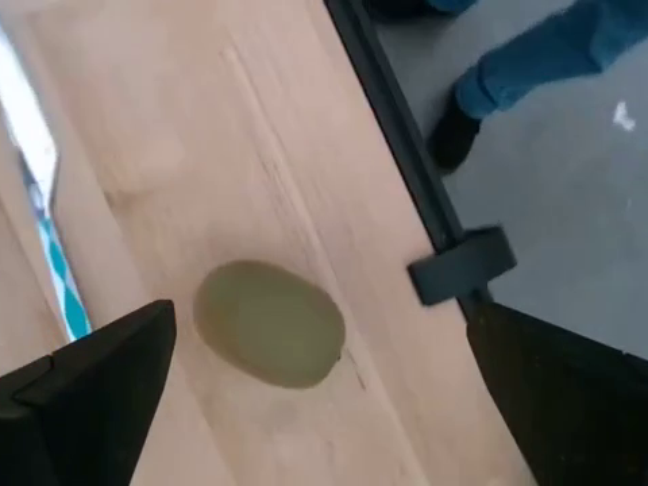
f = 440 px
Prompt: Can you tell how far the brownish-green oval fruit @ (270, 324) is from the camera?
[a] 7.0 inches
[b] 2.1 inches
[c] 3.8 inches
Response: [a]

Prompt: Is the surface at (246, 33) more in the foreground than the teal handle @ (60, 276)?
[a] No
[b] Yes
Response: [a]

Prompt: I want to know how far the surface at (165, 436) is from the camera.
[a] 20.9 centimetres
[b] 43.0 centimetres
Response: [a]

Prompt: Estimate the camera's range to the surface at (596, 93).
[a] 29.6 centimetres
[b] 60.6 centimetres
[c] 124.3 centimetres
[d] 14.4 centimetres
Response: [c]

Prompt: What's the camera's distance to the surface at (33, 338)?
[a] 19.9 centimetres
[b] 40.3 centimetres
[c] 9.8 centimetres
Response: [a]

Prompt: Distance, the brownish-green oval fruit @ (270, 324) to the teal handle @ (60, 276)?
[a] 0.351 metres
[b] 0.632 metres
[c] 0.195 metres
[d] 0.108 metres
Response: [d]

